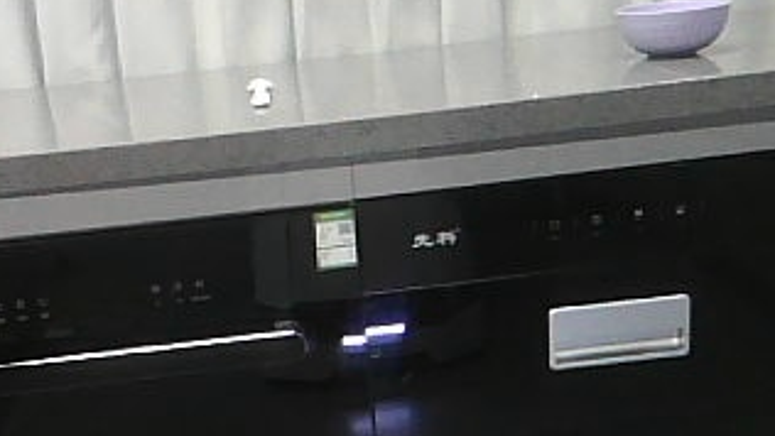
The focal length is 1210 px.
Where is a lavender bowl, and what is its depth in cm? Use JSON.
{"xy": [663, 25], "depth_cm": 141.8}
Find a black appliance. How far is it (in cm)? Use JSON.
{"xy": [560, 402], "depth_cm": 142.8}
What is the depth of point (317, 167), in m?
1.307
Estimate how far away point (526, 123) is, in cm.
129.4
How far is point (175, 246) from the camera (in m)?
1.330
